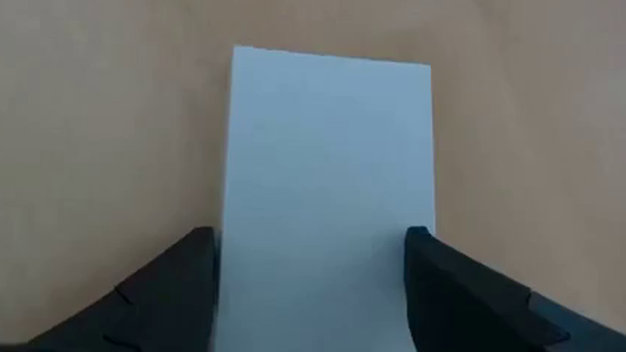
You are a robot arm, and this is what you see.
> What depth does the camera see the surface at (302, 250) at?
10.5 cm
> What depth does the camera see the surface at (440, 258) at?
9.0 cm
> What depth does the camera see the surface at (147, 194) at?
10.6 cm
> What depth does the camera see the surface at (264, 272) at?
10.2 cm
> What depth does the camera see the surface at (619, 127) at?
13.5 cm
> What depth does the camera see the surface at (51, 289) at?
9.9 cm
